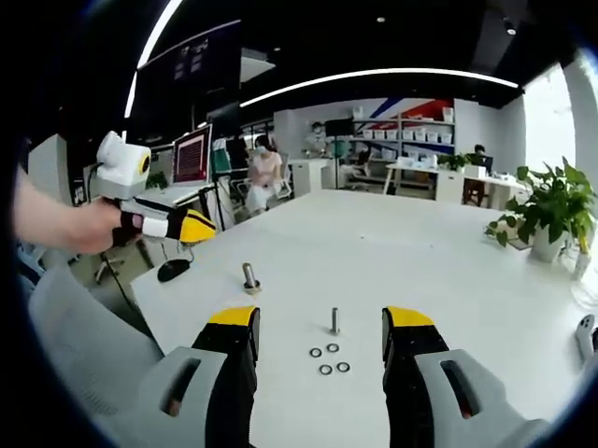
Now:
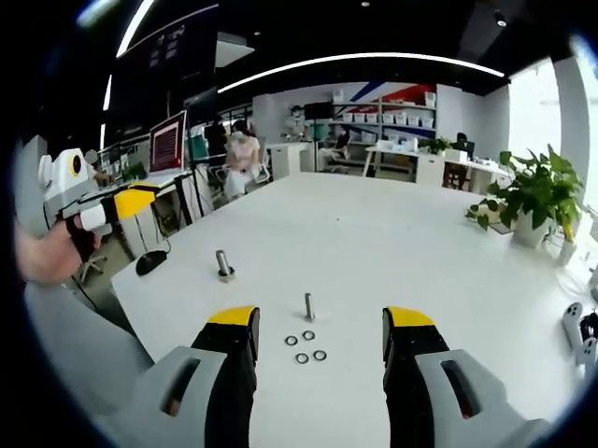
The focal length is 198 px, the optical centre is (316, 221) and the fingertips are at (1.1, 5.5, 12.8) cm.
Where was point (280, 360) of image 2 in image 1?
[303, 370]
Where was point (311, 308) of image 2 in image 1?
[337, 322]
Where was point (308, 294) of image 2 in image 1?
[335, 308]
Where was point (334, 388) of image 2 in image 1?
[356, 398]
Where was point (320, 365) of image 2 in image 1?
[343, 376]
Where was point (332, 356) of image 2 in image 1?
[355, 368]
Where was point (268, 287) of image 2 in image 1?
[294, 300]
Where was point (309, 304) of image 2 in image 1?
[335, 318]
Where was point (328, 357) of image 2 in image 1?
[351, 369]
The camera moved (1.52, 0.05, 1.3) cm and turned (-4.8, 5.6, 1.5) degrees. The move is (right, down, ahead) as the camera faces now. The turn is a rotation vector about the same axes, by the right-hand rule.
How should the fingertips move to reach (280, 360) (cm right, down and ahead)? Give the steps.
Same point in image 1: (303, 370)
Lens distortion: too large to triangulate
Estimated depth ≈ 22.0 cm
Right of the camera ≈ -4.9 cm
Down from the camera ≈ 19.2 cm
From the fingertips = (right, down, depth) - fingertips = (-4.9, 19.2, 22.0) - (1.1, 5.5, 12.8) = (-6.0, 13.7, 9.2) cm
Would closing now pinch that exact spot? no
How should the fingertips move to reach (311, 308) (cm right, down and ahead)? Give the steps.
Same point in image 1: (337, 322)
Lens distortion: small
With the camera's turn undone = (337, 322) rotated by (4.8, -5.6, -1.5) degrees = (319, 301)
Shift in x = 319 - 311 = 8 px, too small to triangulate
Estimated depth ≈ 27.6 cm
Right of the camera ≈ -0.7 cm
Down from the camera ≈ 13.0 cm
From the fingertips = (right, down, depth) - fingertips = (-0.7, 13.0, 27.6) - (1.1, 5.5, 12.8) = (-1.8, 7.5, 14.8) cm
Would closing now pinch that exact spot? no
